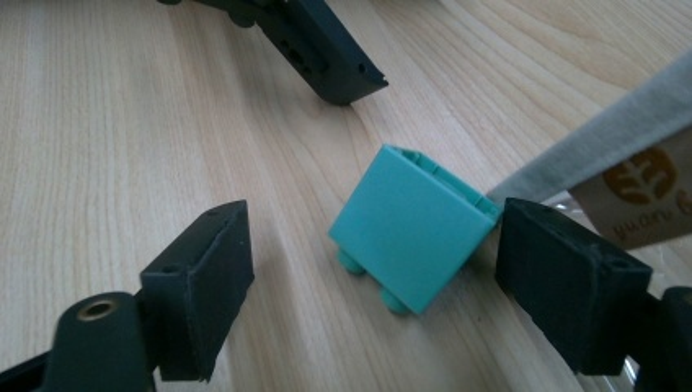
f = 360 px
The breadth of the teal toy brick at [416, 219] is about 1 inch.
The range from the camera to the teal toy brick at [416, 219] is 3 inches.
